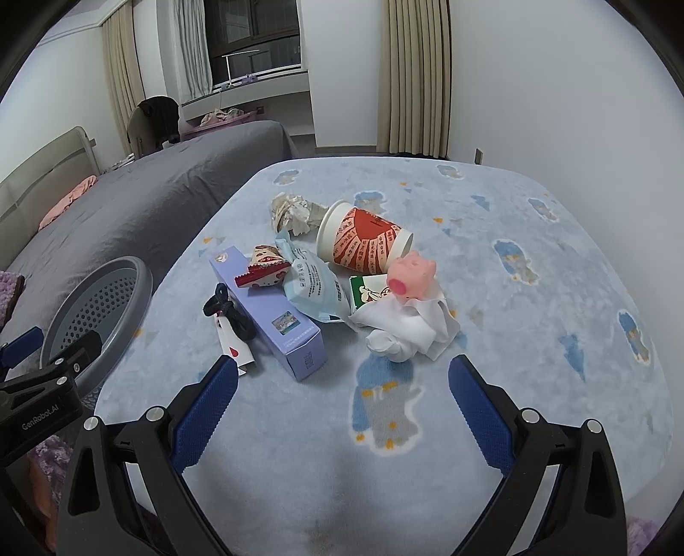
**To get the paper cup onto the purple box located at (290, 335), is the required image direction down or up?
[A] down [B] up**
A

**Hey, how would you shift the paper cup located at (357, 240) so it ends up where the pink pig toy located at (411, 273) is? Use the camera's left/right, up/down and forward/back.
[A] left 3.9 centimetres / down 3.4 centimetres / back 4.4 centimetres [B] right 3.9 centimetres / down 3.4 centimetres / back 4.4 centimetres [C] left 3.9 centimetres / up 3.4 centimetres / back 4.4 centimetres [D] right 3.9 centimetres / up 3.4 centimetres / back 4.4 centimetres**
B

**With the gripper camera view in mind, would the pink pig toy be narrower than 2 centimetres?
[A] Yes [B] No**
B

